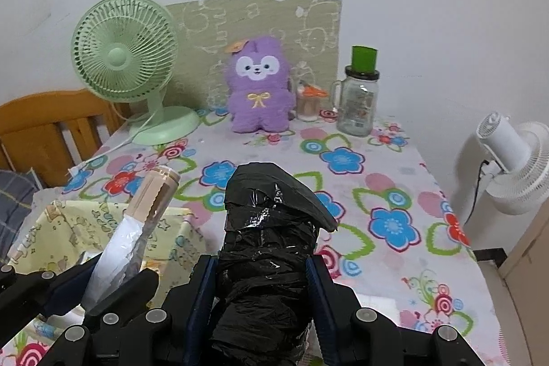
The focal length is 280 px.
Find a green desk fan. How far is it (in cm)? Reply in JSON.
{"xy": [123, 40], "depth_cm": 38.0}
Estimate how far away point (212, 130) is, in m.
0.59
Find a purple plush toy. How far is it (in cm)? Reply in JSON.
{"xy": [261, 100], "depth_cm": 53.9}
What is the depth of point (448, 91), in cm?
59.2
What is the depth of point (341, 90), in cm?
53.1
